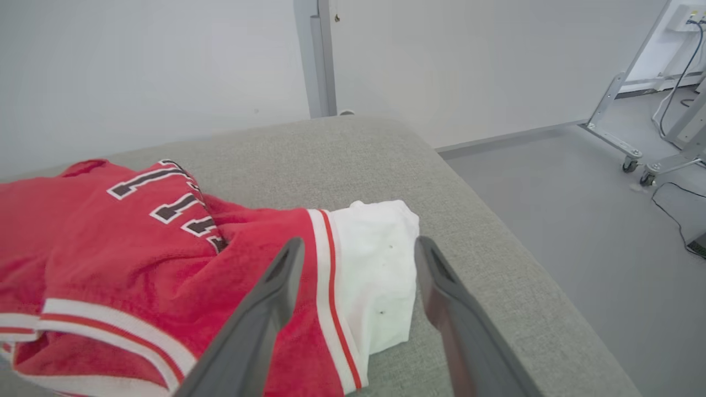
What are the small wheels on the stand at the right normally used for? They let the stand be rolled across the floor.
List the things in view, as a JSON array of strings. ["garment", "gripper fingers", "table surface", "wall panels", "floor", "caster wheels", "cables"]
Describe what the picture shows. A red and white garment with dark lettering lies crumpled on a grey surface in front of two gripper fingers, with pale panels and a wheeled stand behind.
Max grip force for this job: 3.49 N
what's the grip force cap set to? The grip force cap is 3.49 N.
So how far is point [413, 89] from the grey floor at [579, 209]? Use centimeters. A rough figure will do. 63 cm
Is the camera closer to point [82, 108] than to the grey floor at [579, 209]? yes
point [624, 122] vs point [484, 384], which is further away point [624, 122]
